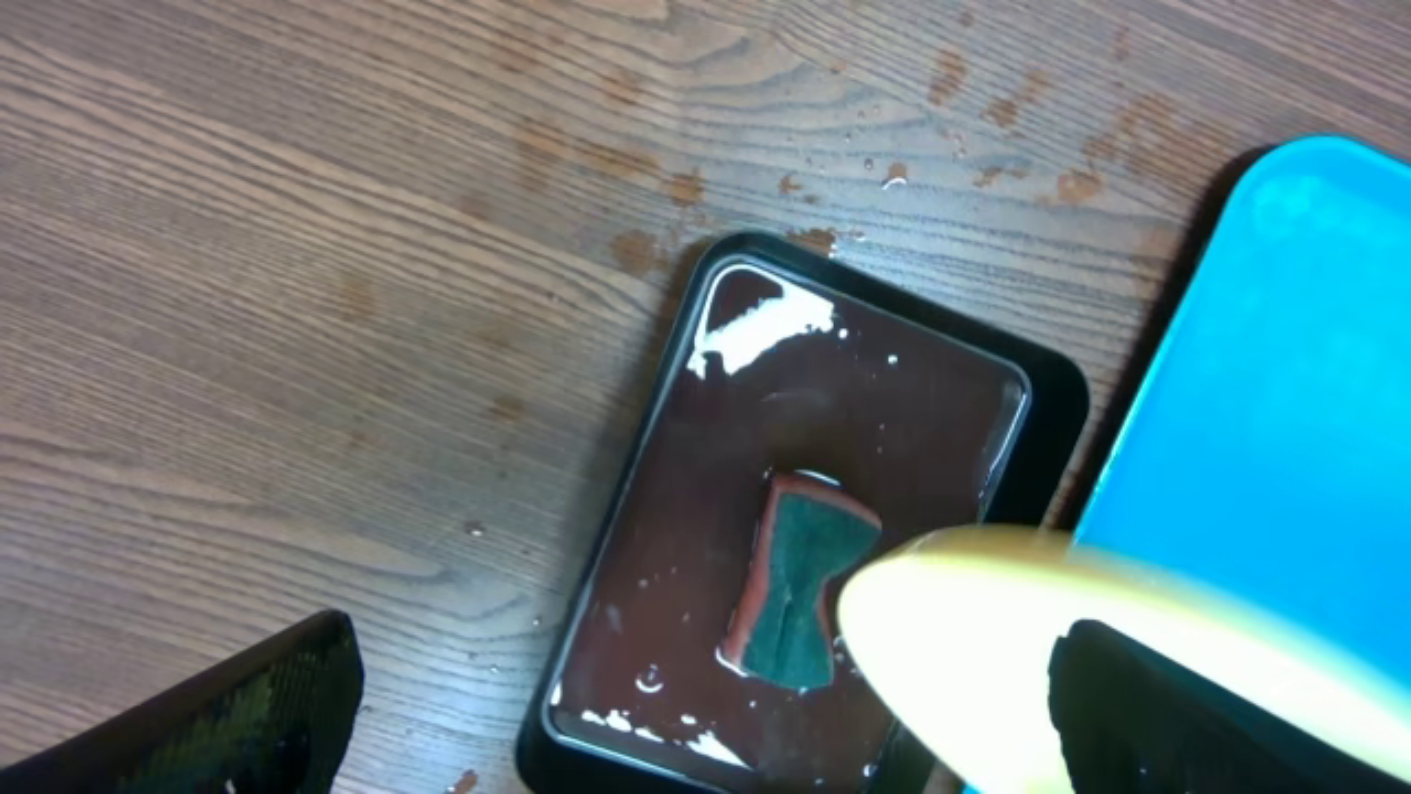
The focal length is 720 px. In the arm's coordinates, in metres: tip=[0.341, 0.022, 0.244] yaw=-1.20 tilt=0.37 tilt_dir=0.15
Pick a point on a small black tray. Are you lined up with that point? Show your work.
Small black tray: pixel (541, 746)
Where the gripper would land: (660, 419)
Error right in the image ~ -0.057 m
Error up in the image ~ -0.159 m
Image right, in the arm's axes = (cos(yaw), sin(yaw)) = (cos(-1.20), sin(-1.20)) = (0.362, -0.932)
Image up, in the arm's axes = (-sin(yaw), cos(yaw)) = (0.932, 0.362)
Move = error right * image right + error up * image up = -0.057 * (0.362, -0.932) + (-0.159) * (0.932, 0.362) = (-0.169, -0.004) m
New position = tip + move = (0.341, 0.022) + (-0.169, -0.004) = (0.172, 0.018) m
Length of the move = sqrt((-0.169)**2 + (-0.004)**2) = 0.169 m
Lined up (within 0.02 m)? 0.169 >= 0.02, so no
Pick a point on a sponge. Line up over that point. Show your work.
Sponge: pixel (821, 530)
Where the gripper would land: (660, 419)
Error right in the image ~ 0.073 m
Error up in the image ~ -0.048 m
Image right, in the arm's axes = (cos(yaw), sin(yaw)) = (cos(-1.20), sin(-1.20)) = (0.362, -0.932)
Image up, in the arm's axes = (-sin(yaw), cos(yaw)) = (0.932, 0.362)
Move = error right * image right + error up * image up = 0.073 * (0.362, -0.932) + (-0.048) * (0.932, 0.362) = (-0.018, -0.085) m
New position = tip + move = (0.341, 0.022) + (-0.018, -0.085) = (0.323, -0.063) m
Length of the move = sqrt((-0.018)**2 + (-0.085)**2) = 0.087 m
Already lined up (within 0.02 m)? 0.087 >= 0.02, so no
